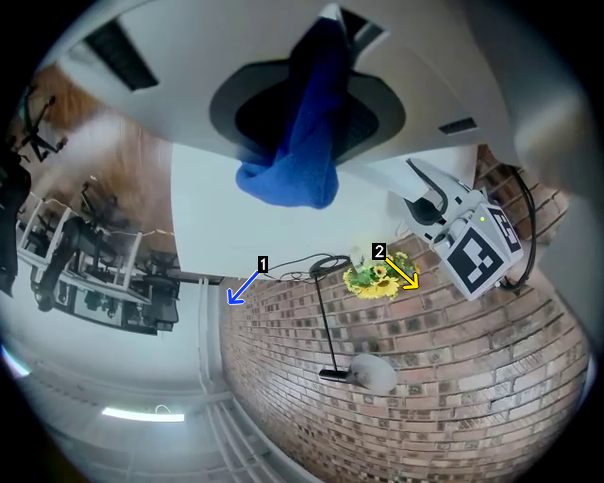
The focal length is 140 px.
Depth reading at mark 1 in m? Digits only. 2.063
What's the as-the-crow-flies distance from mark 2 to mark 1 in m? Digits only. 2.432
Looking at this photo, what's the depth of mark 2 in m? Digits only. 0.381
